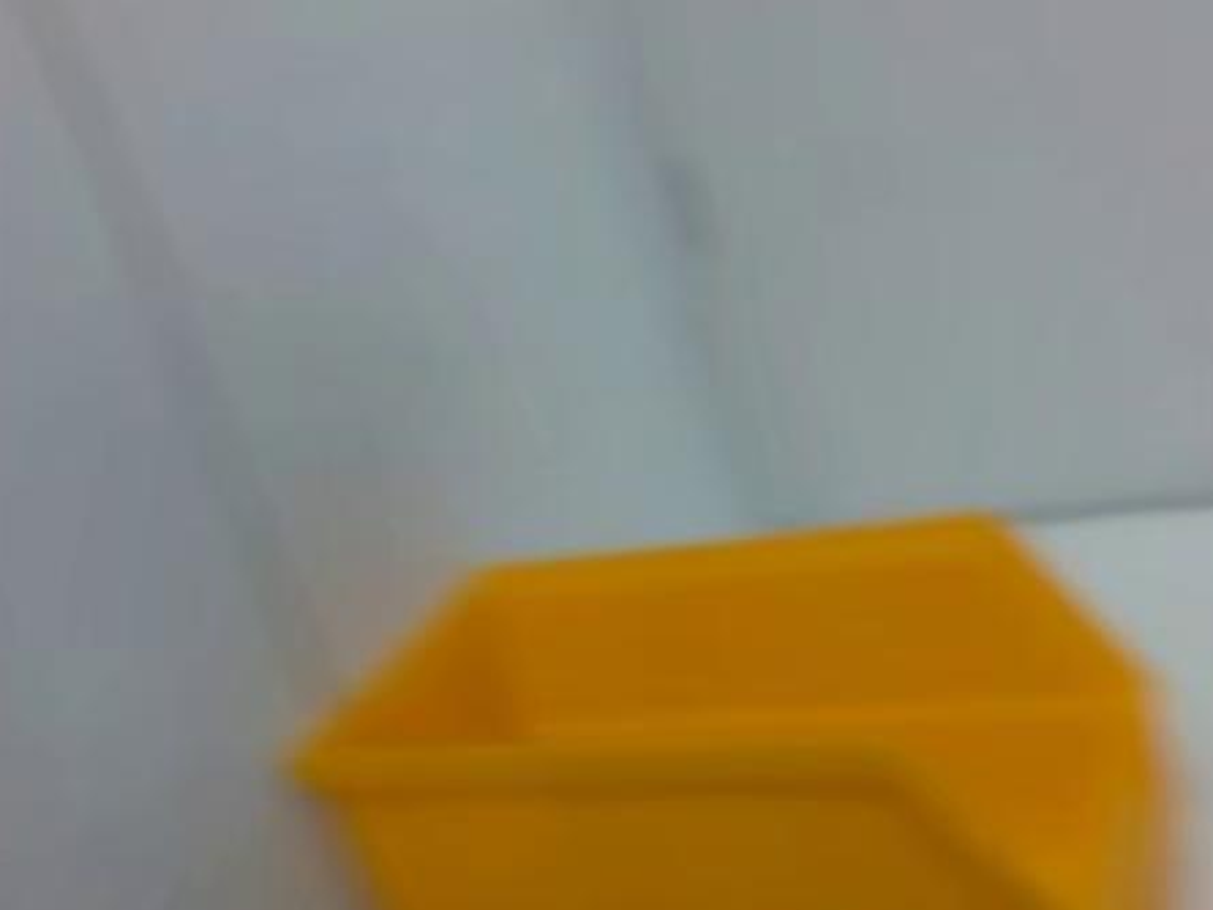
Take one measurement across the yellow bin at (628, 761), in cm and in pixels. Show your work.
True size ≈ 24.1 cm
Edge pixels: (298, 767), (1160, 813)
Size in the image = sqrt((1160 - 298)^2 + (813 - 767)^2) = 863 px
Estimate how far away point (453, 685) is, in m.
0.54
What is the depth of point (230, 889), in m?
0.46
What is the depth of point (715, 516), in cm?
78.1
